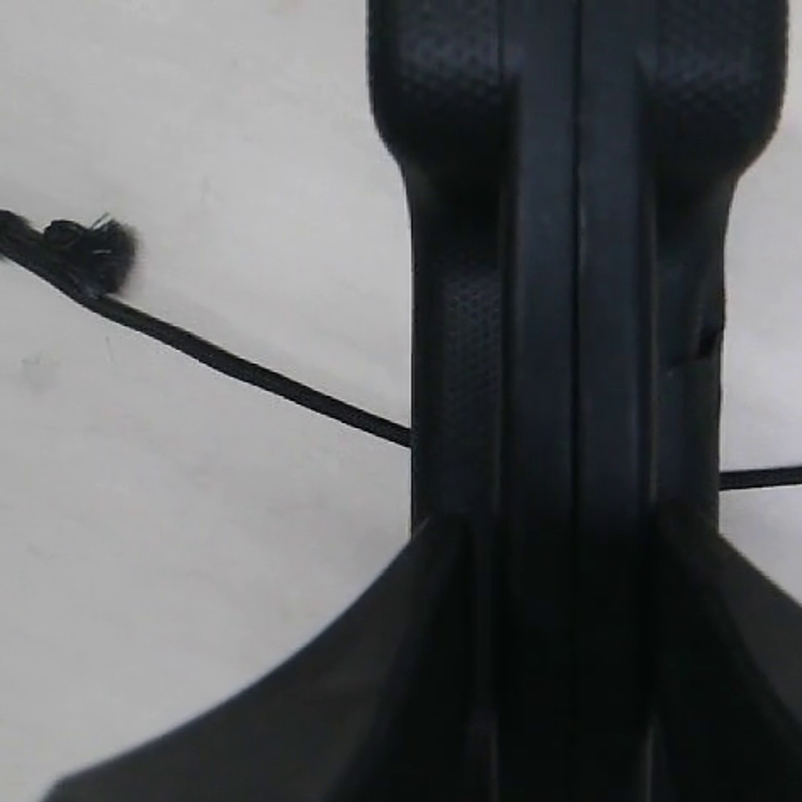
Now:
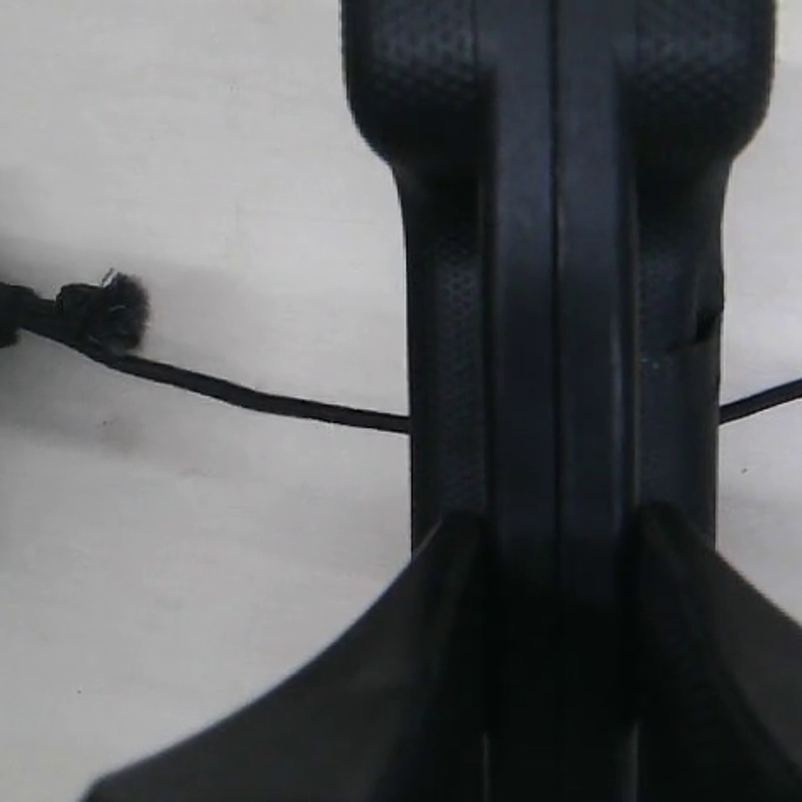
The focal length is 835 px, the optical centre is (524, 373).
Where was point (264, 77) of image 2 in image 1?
[260, 68]
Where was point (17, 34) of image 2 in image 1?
out of view
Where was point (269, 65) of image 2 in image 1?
[267, 58]
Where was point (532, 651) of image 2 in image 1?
moved
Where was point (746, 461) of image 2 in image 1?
hidden
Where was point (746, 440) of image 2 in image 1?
hidden
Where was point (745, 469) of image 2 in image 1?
hidden
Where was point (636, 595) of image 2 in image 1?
on the gripper
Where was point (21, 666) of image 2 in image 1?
out of view
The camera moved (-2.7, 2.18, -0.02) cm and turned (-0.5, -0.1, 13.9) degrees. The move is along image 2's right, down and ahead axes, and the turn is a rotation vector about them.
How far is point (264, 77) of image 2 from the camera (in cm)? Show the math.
In image 1: (260, 68)
Lens distortion: small
Without the rotation = (260, 68) rotated by (0.5, 0.1, -13.9) degrees = (194, 132)
Shift in x = 194 - 264 = -70 px
Pixels from centre = 194 - 524 = -330 px
Depth = (focal length × move right - pixels from centre × move ahead) / shift = (835 × (-2.7) - (-330) × (-0.02)) / (-70) = (-2254.5 - 6.6) / (-70) = -2261.1 / (-70) = 32.3 cm
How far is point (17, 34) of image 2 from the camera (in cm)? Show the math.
In image 1: out of view, so can't triangulate
Depth by eye ≈ 33.8 cm
